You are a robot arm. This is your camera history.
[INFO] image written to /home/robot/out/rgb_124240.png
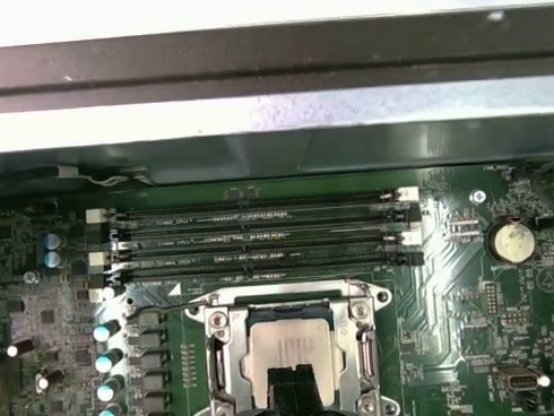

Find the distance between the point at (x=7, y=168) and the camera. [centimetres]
16.1
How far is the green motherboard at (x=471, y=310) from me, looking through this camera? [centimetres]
22.6
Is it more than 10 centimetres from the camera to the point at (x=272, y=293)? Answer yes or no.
Yes
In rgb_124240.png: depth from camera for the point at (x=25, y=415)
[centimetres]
22.0
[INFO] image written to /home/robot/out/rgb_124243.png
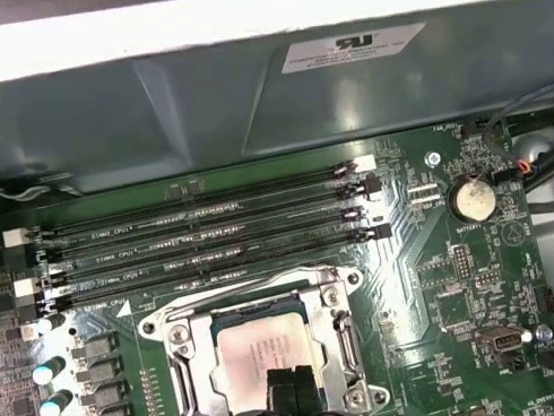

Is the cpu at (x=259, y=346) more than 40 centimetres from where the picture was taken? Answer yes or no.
No
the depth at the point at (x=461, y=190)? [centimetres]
21.3
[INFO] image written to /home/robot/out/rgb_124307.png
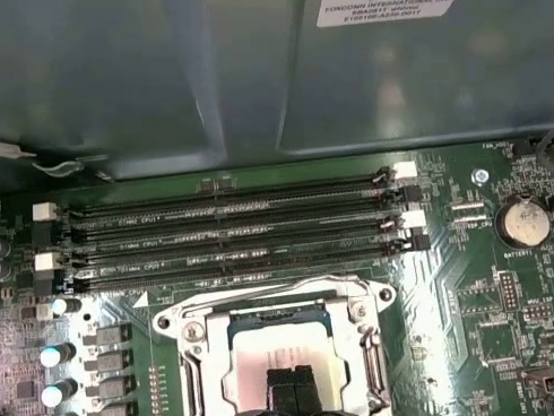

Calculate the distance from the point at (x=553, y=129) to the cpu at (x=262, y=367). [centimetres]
15.4
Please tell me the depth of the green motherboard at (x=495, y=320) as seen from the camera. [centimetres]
19.4
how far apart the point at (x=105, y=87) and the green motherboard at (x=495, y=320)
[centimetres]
17.8
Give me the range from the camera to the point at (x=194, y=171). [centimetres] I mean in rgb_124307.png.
19.8
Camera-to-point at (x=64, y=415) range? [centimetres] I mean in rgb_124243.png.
18.7
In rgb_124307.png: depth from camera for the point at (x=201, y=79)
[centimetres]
12.2
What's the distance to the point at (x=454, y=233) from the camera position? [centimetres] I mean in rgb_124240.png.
22.7
